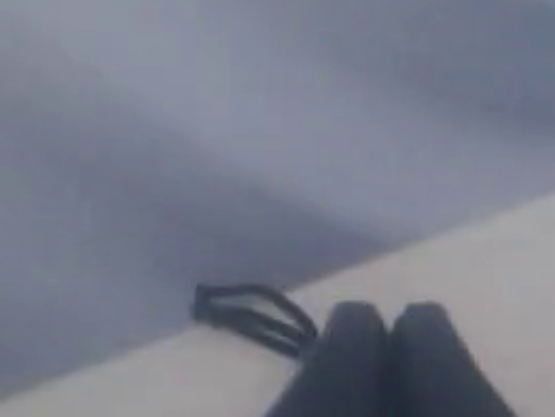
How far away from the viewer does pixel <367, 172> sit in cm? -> approximately 74.5 cm
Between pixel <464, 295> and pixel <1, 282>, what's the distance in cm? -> approximately 29.9 cm
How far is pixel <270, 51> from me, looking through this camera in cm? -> approximately 67.4 cm
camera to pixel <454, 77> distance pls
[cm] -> approximately 72.8 cm
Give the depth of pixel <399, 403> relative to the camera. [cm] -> approximately 9.7 cm
